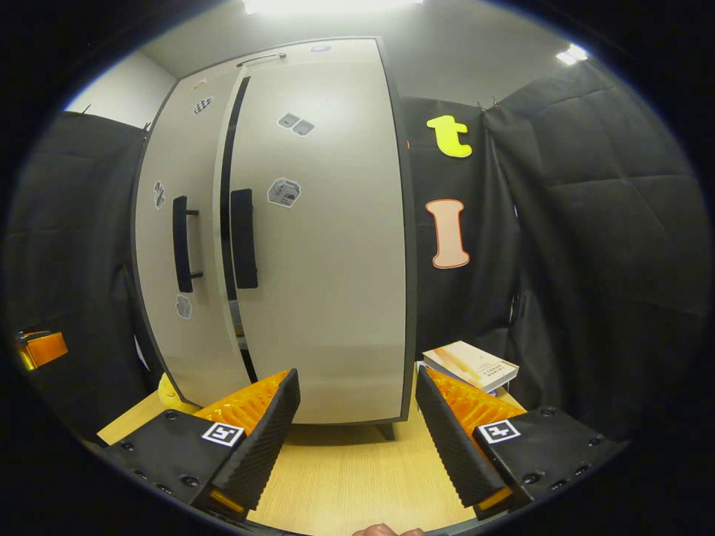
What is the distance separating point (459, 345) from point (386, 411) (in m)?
0.441

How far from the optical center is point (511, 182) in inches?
30.22

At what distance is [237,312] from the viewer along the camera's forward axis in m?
0.294

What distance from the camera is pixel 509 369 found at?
0.500 metres

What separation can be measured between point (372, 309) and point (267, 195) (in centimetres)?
21.7

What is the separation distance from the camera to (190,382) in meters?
0.324

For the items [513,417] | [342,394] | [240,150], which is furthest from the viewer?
[342,394]

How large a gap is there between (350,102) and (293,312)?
0.348 meters

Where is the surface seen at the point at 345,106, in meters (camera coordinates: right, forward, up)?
(-0.016, 0.263, 0.260)

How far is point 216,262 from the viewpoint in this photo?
0.907ft

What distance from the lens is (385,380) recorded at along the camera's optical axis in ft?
1.083

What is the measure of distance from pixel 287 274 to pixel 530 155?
0.948 metres

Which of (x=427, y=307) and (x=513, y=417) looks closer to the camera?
(x=513, y=417)

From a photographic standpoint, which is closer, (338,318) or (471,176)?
(338,318)

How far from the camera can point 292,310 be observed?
298mm

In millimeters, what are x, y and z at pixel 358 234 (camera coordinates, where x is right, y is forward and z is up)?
(1, 292, 47)

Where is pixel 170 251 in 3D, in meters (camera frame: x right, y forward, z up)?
(-0.281, 0.276, 0.030)

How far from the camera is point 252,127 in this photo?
0.837 feet

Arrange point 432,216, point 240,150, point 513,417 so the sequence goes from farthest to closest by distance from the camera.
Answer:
point 432,216, point 240,150, point 513,417

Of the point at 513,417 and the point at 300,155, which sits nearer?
the point at 513,417

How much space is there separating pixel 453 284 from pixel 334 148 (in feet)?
2.446

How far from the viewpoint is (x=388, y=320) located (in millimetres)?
313

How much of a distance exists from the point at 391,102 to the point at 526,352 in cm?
100.2
